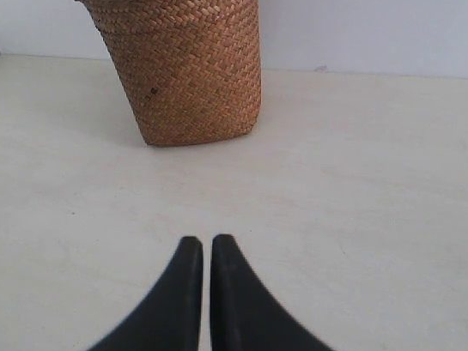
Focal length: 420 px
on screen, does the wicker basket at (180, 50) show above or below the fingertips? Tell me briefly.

In the photo, the wicker basket at (180, 50) is above the fingertips.

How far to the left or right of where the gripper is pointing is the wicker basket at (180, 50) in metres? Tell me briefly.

0.028m to the left, more or less.

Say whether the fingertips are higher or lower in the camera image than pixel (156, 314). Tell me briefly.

In the camera image, the fingertips appear higher than pixel (156, 314).

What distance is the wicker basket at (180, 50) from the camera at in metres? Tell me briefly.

Roughly 0.500m.

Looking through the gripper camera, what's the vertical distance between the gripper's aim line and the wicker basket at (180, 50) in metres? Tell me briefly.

0.011m up in the wrist view.

